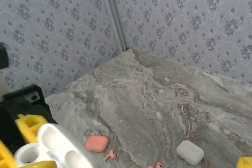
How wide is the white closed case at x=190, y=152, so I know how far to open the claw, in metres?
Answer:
Around 0.058 metres across.
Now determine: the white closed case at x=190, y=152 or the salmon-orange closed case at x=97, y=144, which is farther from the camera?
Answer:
Probably the salmon-orange closed case.
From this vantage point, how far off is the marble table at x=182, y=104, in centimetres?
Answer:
It's roughly 55.2 centimetres from the lens.
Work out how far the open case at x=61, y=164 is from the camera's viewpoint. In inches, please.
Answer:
It's roughly 5.3 inches from the lens.
